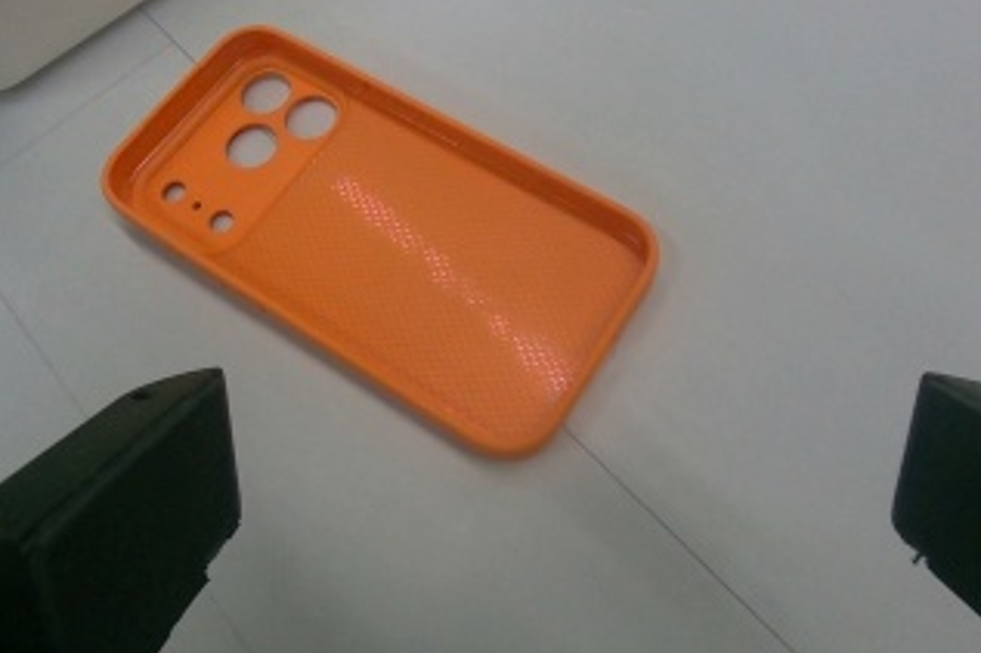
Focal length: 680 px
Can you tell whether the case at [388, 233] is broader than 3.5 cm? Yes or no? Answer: Yes.
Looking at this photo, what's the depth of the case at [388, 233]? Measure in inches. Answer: 7.6
